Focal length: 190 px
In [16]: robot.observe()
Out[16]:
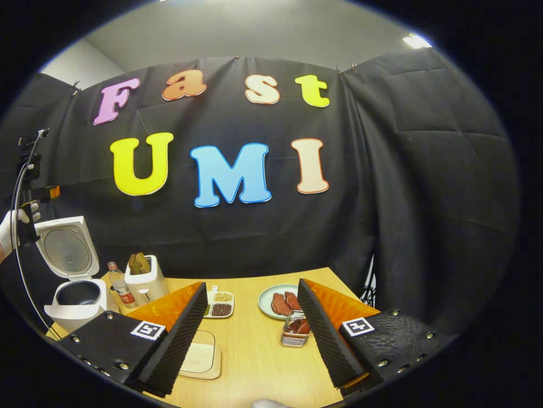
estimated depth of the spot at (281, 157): 82.5 centimetres
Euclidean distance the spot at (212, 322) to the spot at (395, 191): 100.5 centimetres
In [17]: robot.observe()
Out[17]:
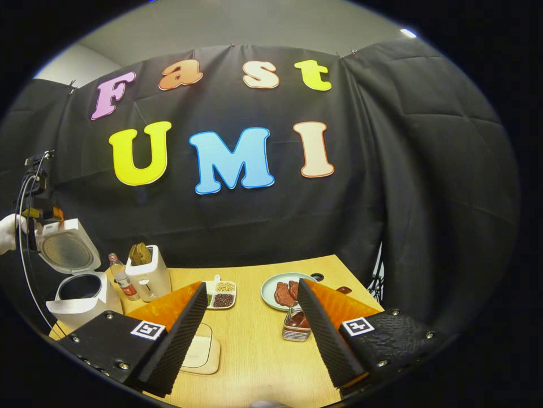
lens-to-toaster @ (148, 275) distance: 42.1 centimetres
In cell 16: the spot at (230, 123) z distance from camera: 75.1 centimetres
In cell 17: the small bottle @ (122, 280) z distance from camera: 39.5 centimetres
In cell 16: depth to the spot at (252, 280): 70.5 centimetres
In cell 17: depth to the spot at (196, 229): 73.5 centimetres
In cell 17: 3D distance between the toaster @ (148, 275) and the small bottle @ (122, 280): 12.6 centimetres
